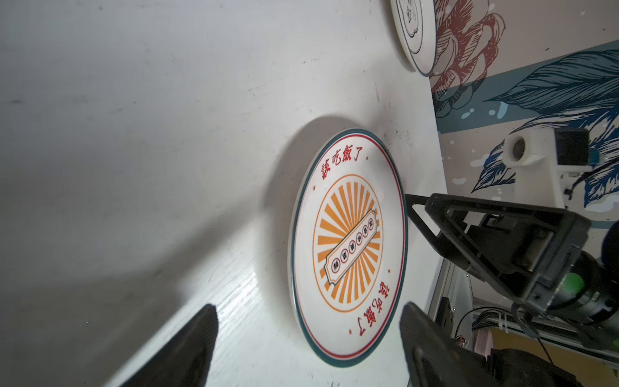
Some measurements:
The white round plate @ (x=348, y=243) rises 1.7cm from the work surface.
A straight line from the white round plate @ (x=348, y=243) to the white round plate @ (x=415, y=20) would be 33.9cm long.
